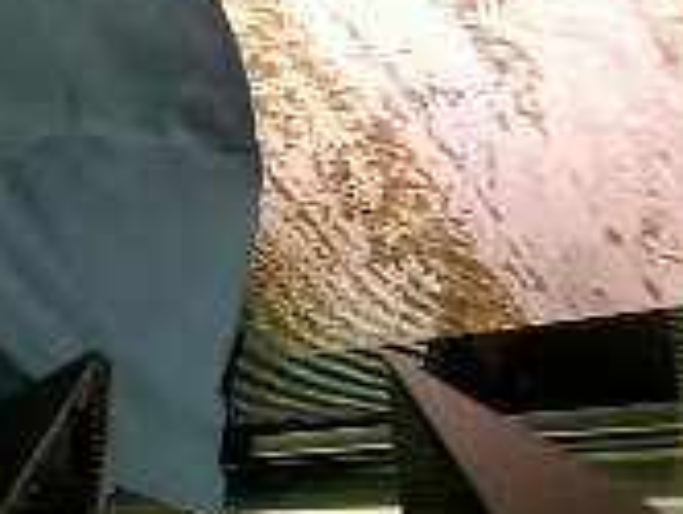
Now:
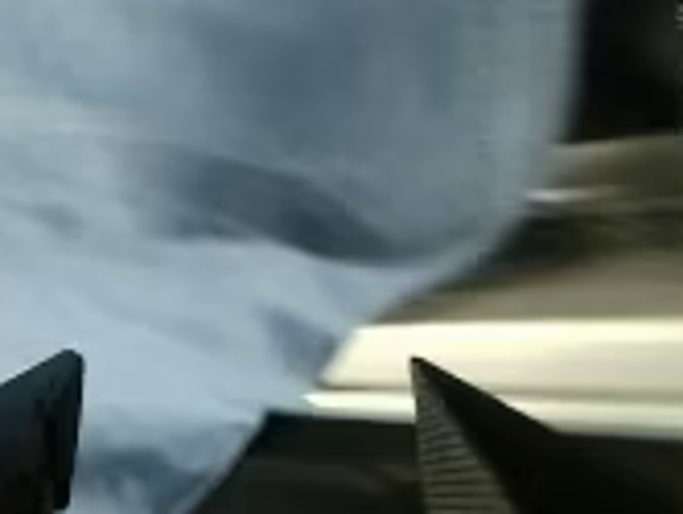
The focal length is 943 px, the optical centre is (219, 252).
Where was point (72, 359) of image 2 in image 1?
on the gripper
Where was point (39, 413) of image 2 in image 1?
on the gripper
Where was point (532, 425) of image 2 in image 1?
on the gripper
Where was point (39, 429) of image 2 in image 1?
on the gripper
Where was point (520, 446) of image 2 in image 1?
on the gripper
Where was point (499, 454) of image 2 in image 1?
on the gripper
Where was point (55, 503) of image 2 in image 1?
on the gripper
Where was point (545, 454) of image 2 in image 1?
on the gripper
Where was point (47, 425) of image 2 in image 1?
on the gripper
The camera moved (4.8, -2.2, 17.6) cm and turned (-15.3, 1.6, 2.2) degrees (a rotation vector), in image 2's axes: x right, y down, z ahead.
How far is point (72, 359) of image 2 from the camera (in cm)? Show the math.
Match in image 1: it moves with the camera, so can't triangulate
Depth by eye: about 16.0 cm
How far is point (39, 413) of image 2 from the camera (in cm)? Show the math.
Match in image 1: it moves with the camera, so can't triangulate
Depth by eye: about 13.7 cm
